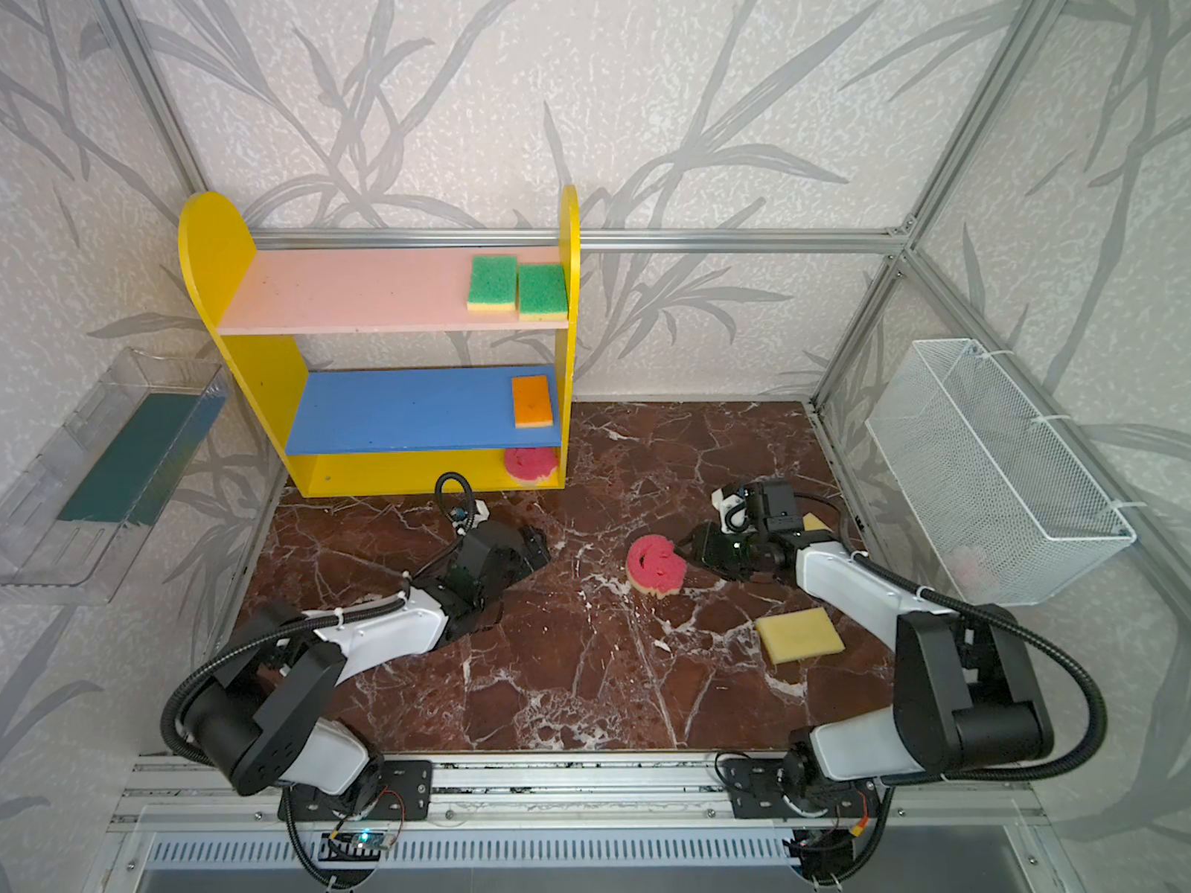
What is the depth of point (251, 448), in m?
1.097
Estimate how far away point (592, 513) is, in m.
1.052
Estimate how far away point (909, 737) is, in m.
0.474
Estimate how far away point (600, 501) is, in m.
1.067
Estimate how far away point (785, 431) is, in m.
1.188
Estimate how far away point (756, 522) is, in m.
0.762
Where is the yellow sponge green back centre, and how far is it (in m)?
(543, 289), 0.787 m
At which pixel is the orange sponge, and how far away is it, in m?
(531, 394), 1.031 m
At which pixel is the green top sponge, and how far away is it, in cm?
(492, 287), 79.0 cm
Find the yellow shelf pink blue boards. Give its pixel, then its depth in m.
(339, 433), 0.980 m
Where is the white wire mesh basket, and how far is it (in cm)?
(1023, 525), 62.4 cm
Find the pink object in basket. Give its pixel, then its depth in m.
(977, 571), 0.732 m
